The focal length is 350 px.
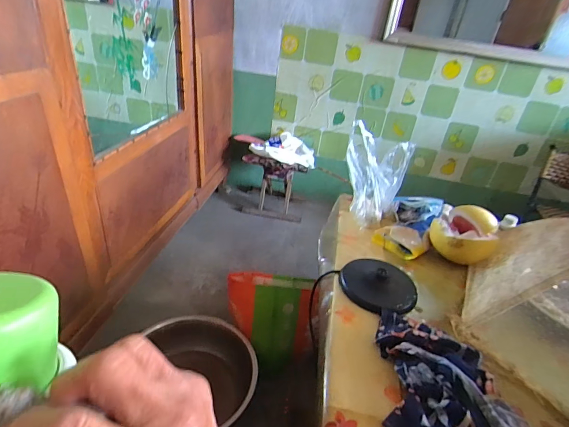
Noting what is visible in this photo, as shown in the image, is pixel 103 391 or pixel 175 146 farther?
pixel 175 146

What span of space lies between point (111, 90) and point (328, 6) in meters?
1.340

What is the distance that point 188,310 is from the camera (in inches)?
50.30

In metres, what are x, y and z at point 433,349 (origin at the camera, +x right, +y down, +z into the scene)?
(0.235, 0.215, 0.556)

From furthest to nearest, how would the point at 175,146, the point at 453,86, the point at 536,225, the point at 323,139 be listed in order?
the point at 323,139
the point at 453,86
the point at 175,146
the point at 536,225

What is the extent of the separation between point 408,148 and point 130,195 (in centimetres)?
78.8

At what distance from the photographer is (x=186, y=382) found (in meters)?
0.221

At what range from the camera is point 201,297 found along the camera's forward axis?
1326 mm

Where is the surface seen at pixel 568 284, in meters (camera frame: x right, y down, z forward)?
(0.563, 0.140, 0.701)

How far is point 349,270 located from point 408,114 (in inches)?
49.04

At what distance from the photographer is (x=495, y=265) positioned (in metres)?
0.730

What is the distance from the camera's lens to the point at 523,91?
1526mm

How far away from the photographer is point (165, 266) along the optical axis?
144.5 cm

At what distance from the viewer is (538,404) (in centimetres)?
53.0

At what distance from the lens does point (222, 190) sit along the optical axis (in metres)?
2.007

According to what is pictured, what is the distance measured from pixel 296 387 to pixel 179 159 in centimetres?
88.4

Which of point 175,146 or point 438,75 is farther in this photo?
point 438,75

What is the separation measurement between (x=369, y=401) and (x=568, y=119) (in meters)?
1.769

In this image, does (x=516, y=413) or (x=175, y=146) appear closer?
(x=516, y=413)

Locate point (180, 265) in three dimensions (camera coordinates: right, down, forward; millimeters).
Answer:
(-428, 216, 1461)

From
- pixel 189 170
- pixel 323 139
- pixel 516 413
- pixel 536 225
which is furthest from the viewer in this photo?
pixel 323 139

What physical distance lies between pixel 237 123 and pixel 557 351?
163.6cm

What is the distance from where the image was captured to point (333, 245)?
0.865 metres
